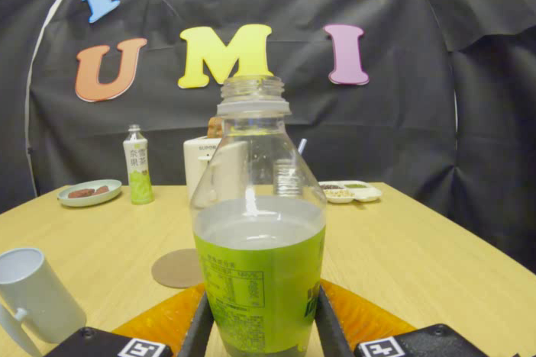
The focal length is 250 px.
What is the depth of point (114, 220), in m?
0.43
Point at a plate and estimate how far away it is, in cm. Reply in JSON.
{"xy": [73, 202], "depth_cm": 48.1}
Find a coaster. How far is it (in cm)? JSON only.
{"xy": [175, 269], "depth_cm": 28.2}
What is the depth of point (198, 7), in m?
0.67
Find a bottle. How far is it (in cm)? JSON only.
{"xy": [256, 201], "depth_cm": 9.6}
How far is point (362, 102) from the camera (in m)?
0.76
